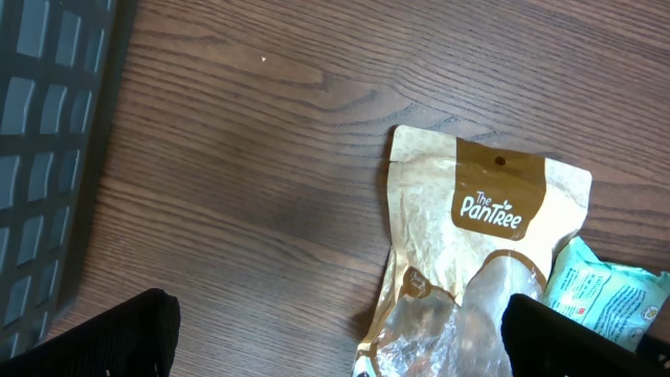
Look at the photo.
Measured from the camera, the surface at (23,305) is 195 millimetres away.
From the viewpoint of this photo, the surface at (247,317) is 272 millimetres away.
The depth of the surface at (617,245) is 262 millimetres.
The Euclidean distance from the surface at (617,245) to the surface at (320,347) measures 247 millimetres.
